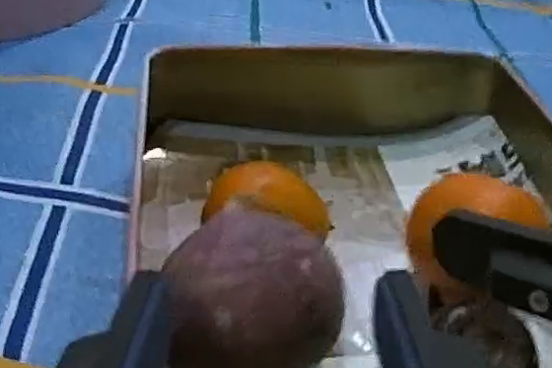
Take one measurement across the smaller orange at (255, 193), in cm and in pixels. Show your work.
Physical size: about 3.7 cm
Edges: (211, 187), (324, 203)
Size in pixels = sqrt((324 - 211)^2 + (203 - 187)^2) = 114 px
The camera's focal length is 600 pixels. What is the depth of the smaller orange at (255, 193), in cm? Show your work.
Depth = focal length * physical size / size in pixels = 600 * 3.7 / 114 = 19.5 cm
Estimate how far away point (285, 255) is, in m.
0.14
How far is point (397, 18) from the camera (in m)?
0.39
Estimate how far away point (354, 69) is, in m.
0.25
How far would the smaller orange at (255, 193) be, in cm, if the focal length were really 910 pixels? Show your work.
Depth = focal length * physical size / size in pixels = 910 * 3.7 / 114 = 29.5 cm
